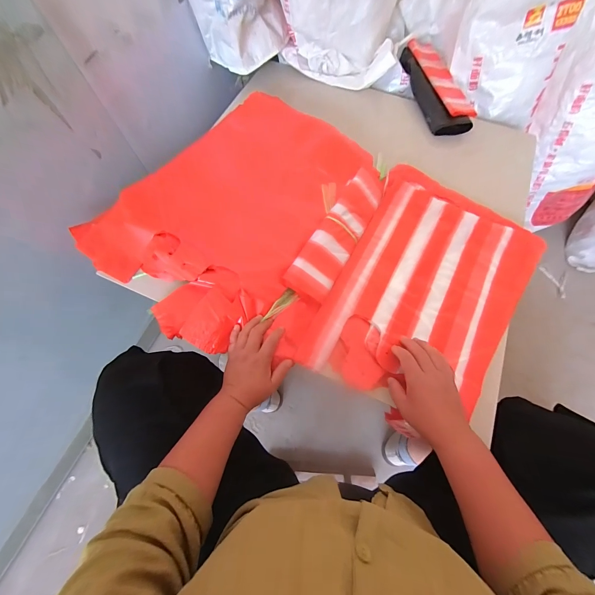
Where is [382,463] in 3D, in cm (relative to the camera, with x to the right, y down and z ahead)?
(24.0, 46.7, 76.7)

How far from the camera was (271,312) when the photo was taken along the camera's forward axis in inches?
20.17

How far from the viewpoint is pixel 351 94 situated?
76.0 centimetres

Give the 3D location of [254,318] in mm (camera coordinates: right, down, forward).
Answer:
(-79, 39, 498)

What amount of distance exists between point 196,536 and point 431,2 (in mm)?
1240

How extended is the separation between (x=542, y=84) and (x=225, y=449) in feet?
3.551

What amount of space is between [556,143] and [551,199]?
20.8 centimetres

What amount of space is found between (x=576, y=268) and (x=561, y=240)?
4.83 inches

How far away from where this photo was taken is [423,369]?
0.422m

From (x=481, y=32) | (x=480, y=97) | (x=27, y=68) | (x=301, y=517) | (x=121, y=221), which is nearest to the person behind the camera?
(x=301, y=517)

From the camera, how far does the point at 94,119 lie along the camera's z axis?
0.514 m

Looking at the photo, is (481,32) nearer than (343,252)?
No

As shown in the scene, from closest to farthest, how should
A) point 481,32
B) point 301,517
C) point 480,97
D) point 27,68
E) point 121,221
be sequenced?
point 301,517 < point 27,68 < point 121,221 < point 481,32 < point 480,97

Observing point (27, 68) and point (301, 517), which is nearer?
point (301, 517)

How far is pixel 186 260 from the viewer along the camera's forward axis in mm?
506

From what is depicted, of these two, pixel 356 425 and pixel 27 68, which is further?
pixel 356 425

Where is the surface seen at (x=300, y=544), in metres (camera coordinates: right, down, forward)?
(0.003, 0.230, 0.255)

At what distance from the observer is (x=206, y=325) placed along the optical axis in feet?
1.566

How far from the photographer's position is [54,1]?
41.1 centimetres

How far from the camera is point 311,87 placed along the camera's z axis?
787 millimetres

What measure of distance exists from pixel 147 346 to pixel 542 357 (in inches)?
52.08

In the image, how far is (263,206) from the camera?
0.584 metres

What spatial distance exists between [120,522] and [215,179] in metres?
0.589
